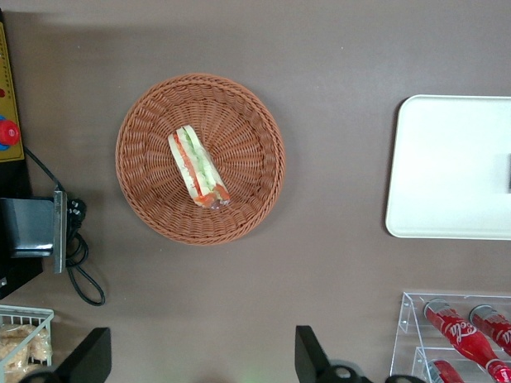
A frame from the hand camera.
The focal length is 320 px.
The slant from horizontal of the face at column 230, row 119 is 2 deg.
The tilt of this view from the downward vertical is 11 deg.
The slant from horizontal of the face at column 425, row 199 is 1 deg.
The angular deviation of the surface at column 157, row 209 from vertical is 37 deg.
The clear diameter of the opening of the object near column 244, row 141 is 27.3 cm.
